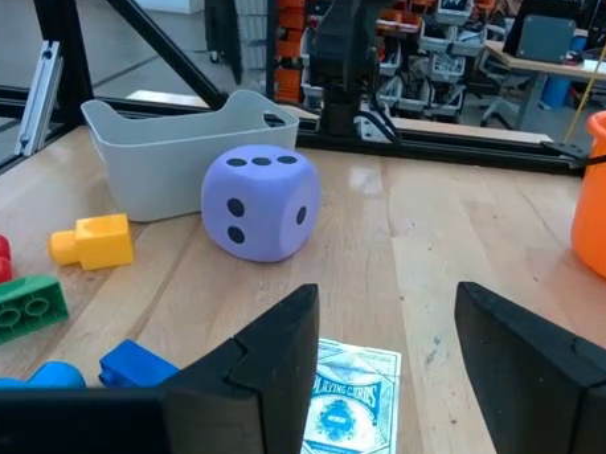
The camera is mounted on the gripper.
- Someone behind the camera is looking at the yellow block located at (97, 245). Which way should they turn their head to see the card located at (352, 413), left or right?
- right
- With x set to the card located at (352, 413)'s center column, would img[:, x:] contain the green block located at (20, 305)'s center?
- no
- When packing items in order from the camera's right side to its left side, would the gripper be packed before the green block located at (20, 305)?
- yes
- Reading the image line by line, starting at the top like a page of text, which of the green block located at (20, 305) or the card located at (352, 413) comes earlier?
- the green block
- Printing this photo line by line beginning at the top, would the yellow block located at (97, 245) start printing later than the card located at (352, 413)?
- no
